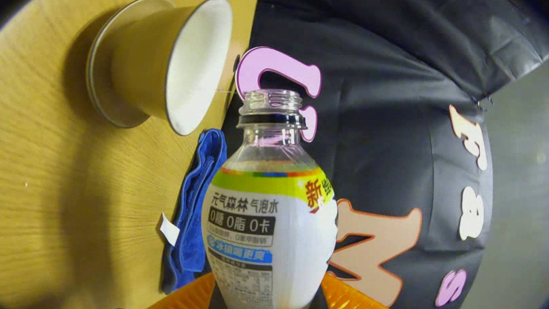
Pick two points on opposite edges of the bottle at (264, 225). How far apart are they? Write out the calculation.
Physical size ≈ 4.9 cm
Endpoints: (202, 225), (335, 225)
Apparent size = 335 − 202 = 133 px
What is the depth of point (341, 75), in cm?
61.6
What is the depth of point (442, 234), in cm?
59.3
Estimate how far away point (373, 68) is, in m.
0.596
